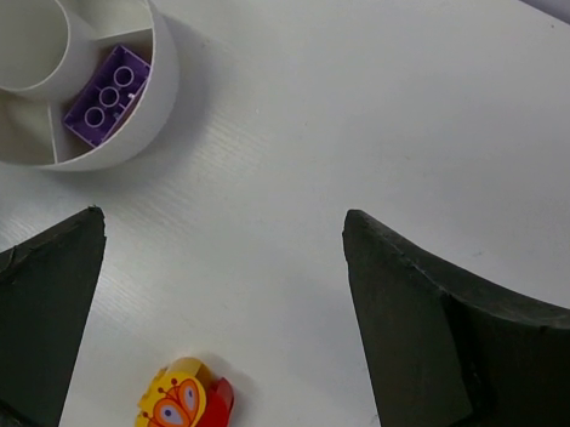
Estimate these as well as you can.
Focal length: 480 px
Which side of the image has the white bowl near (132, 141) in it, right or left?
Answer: Left.
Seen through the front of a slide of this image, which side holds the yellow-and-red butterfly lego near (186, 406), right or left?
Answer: Left.
